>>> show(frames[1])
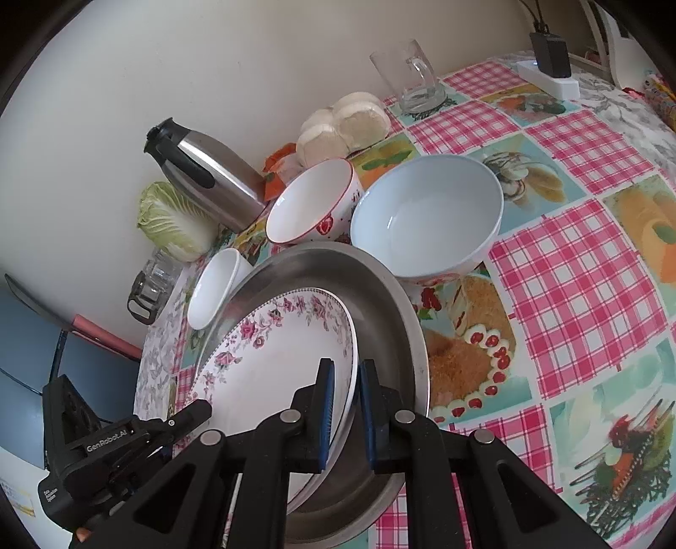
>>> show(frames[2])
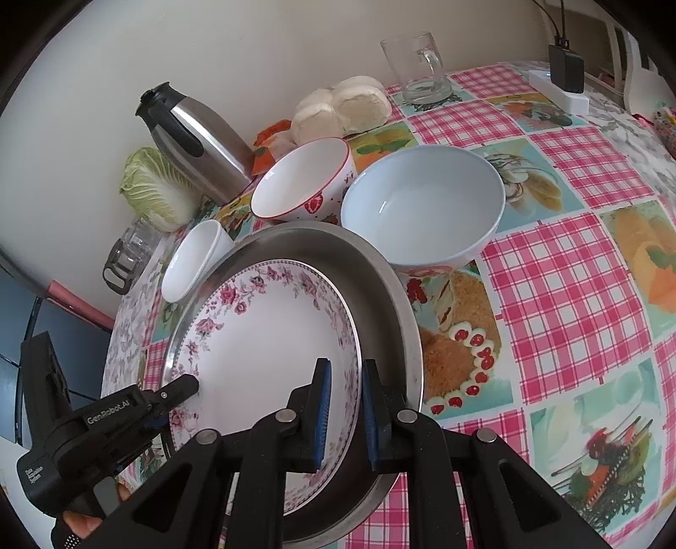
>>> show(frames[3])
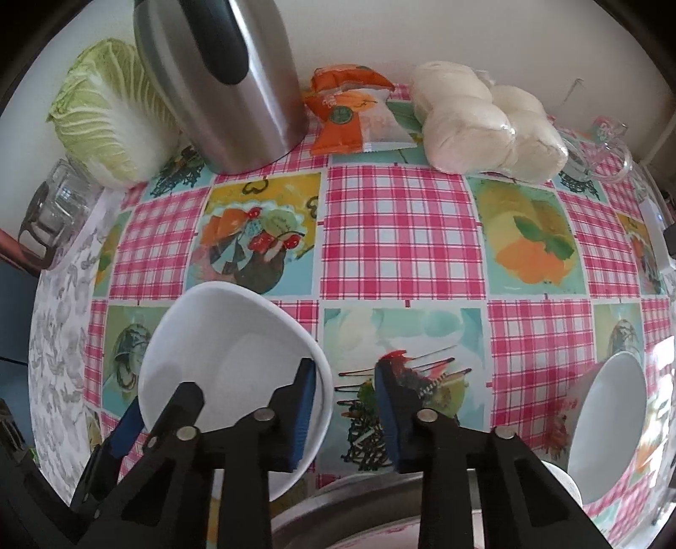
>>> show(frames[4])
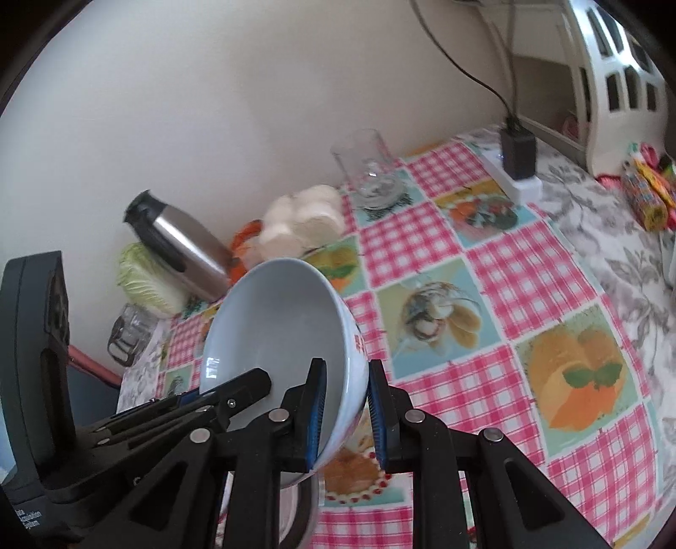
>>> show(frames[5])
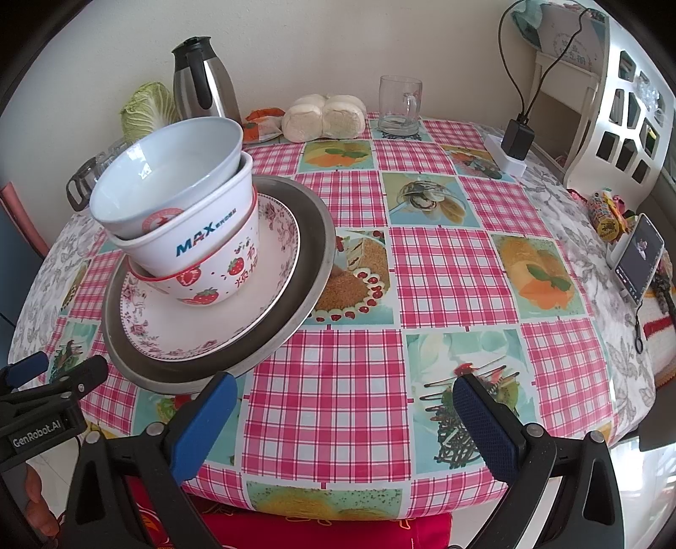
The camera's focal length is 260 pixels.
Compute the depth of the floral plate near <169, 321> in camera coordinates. Approximately 7.4 inches.
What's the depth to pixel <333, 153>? Approximately 14.9 inches.
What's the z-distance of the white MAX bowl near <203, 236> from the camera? Approximately 5.2 inches.
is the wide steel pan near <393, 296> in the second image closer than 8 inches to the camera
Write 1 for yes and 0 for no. 1
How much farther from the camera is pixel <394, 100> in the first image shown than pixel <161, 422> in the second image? 8.9 inches.
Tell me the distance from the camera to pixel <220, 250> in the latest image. Approximately 5.7 inches.
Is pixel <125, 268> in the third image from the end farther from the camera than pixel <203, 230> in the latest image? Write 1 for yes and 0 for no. 1
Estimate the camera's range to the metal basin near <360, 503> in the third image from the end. Approximately 3.7 inches.
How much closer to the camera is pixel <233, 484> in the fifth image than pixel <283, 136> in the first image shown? 13.8 inches.
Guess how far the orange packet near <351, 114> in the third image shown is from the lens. Approximately 7.2 inches.
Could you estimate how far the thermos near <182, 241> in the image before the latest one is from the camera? Approximately 16.2 inches.
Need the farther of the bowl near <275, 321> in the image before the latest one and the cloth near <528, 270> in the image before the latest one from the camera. The cloth.
